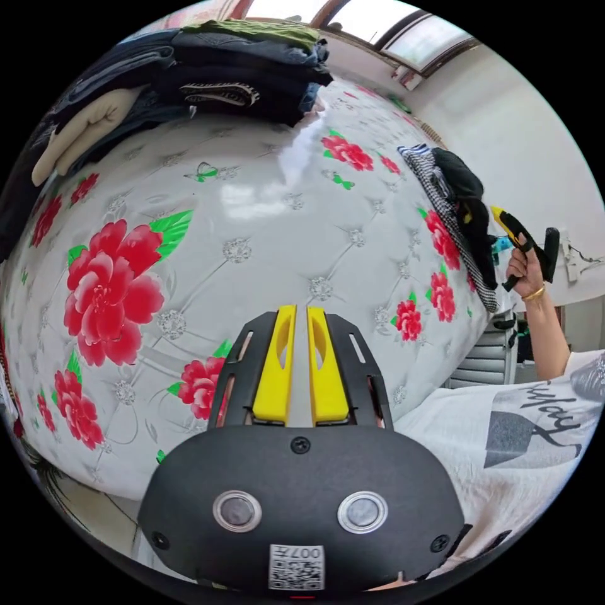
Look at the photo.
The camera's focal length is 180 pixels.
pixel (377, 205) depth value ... 38 cm
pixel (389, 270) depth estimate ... 36 cm
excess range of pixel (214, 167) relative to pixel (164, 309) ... 5 cm
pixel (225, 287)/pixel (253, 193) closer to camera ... Pixel (225, 287)
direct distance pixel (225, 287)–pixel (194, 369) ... 12 cm
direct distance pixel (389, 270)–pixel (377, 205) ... 18 cm
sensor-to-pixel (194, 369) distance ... 21 cm
